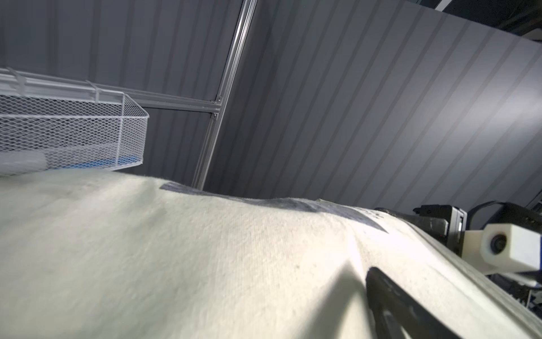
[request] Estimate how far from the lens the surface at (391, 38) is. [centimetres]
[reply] 54.7
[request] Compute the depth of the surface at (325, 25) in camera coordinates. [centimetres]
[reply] 59.7
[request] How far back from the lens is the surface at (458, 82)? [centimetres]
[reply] 51.8
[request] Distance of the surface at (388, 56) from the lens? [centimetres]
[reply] 55.9
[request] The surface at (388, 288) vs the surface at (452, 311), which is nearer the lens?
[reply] surface at (388, 288)
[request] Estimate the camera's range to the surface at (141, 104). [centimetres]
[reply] 47.2
